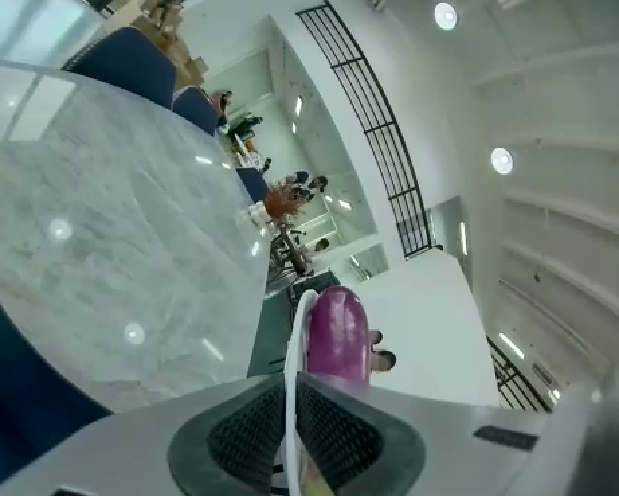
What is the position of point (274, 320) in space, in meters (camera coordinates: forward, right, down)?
(2.785, -0.497, 1.049)

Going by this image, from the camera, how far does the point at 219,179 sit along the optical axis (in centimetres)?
75.4

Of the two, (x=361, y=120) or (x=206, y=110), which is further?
(x=361, y=120)

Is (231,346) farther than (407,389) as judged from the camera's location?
No

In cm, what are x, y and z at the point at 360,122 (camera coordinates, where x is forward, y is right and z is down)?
(404.9, 110.4, -264.9)

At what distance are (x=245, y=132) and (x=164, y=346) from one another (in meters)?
7.352

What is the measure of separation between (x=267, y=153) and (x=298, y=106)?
1.880m

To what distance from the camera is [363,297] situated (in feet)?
14.004

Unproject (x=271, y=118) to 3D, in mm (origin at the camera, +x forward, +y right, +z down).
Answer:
(6209, -1140, -4289)

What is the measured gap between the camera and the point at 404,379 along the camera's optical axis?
94.39 inches

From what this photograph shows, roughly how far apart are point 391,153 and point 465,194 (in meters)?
2.359

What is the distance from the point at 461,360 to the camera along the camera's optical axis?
228.9 centimetres

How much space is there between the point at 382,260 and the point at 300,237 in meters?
2.585

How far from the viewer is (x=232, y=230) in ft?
2.112

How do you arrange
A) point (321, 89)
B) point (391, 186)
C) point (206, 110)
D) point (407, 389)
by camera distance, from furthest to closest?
point (391, 186)
point (321, 89)
point (407, 389)
point (206, 110)

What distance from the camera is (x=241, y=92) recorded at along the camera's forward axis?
17.704ft

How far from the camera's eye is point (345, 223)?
6.036m

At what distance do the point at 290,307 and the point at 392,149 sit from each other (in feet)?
13.277

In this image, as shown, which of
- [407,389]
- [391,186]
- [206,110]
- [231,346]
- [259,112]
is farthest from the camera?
[259,112]

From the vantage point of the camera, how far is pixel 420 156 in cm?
442.1

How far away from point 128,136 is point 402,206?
17.093 ft

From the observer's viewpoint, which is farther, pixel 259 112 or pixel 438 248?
pixel 259 112

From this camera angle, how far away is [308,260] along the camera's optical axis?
3.644 metres
